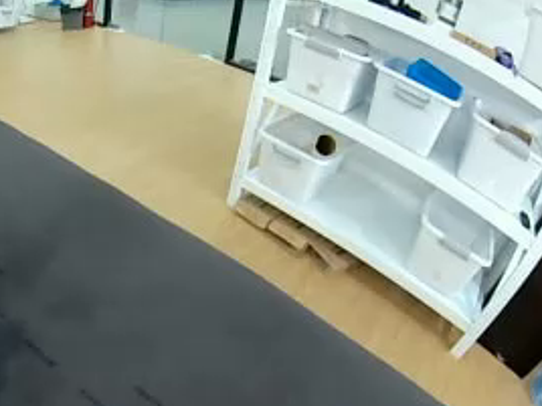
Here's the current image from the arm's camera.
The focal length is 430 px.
Question: what is distance of the point at (452, 162) to the camera
Answer in cm.
Answer: 139 centimeters or so.

Question: What depth would a depth sensor at the camera report for the point at (160, 49), in cm?
Answer: Its depth is about 349 centimeters.

Question: What distance separates the point at (215, 15) from the camera, in cm?
Answer: I'd estimate 334 centimeters.

Question: Is the point at (249, 168) nearer the camera than the point at (435, 128), or is it the reverse?
Answer: The point at (435, 128) sits closer.

